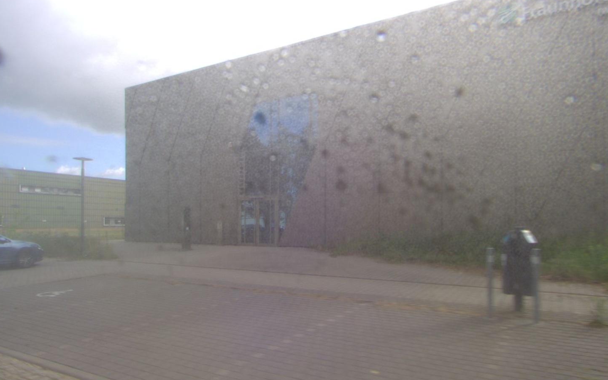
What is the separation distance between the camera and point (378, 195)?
1850 cm

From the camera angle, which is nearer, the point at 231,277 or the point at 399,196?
the point at 231,277

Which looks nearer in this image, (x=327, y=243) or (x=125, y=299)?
(x=125, y=299)

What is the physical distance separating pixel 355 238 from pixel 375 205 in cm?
175

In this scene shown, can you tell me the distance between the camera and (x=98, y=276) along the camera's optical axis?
38.1 feet

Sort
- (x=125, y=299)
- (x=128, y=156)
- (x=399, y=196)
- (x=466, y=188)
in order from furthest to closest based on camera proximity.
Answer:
(x=128, y=156) → (x=399, y=196) → (x=466, y=188) → (x=125, y=299)

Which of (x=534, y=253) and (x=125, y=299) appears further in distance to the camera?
(x=125, y=299)

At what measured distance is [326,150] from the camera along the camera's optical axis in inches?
792

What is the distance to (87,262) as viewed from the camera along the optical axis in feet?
49.9

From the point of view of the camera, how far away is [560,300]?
25.1 feet

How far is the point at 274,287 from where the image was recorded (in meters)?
9.53

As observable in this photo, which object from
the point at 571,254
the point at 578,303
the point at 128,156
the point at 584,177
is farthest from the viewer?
the point at 128,156

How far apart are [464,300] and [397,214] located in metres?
10.3

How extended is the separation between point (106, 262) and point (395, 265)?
33.7 ft

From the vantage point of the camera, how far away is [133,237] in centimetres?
2733

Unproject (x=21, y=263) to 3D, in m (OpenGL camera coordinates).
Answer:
(-9.70, -2.43, -14.16)

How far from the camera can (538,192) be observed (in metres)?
15.3

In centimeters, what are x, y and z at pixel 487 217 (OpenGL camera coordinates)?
(715, -106, -1609)

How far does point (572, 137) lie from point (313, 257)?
402 inches

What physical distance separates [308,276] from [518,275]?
5.48m

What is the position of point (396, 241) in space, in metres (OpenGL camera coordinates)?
(3.51, -1.90, -15.63)

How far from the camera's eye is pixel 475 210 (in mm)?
16321

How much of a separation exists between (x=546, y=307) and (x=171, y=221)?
22248 mm
